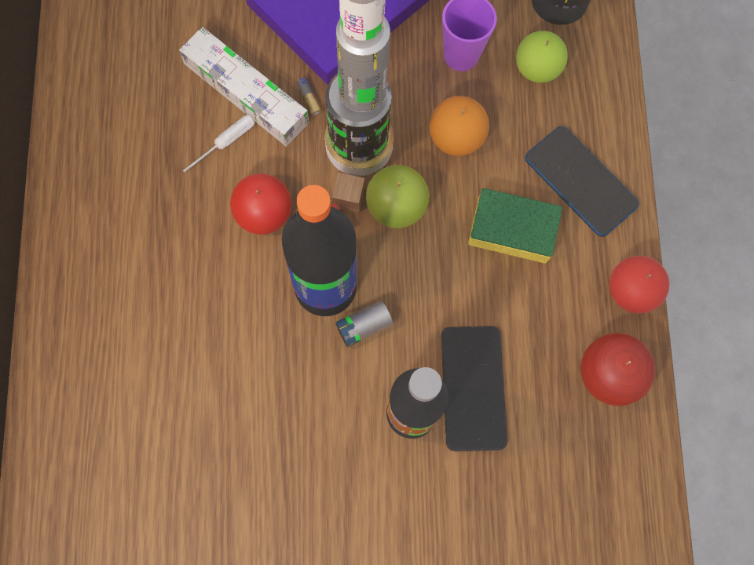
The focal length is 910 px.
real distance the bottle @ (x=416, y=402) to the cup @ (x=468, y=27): 537 millimeters
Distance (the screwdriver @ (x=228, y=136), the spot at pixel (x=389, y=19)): 256 millimeters
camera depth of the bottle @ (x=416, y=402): 876 millimeters
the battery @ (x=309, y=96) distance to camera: 1156 millimeters
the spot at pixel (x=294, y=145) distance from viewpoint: 1153 millimeters
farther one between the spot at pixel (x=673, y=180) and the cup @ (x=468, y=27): the spot at pixel (x=673, y=180)
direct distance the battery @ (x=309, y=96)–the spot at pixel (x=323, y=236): 346 millimeters
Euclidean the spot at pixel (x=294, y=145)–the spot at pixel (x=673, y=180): 959 millimeters
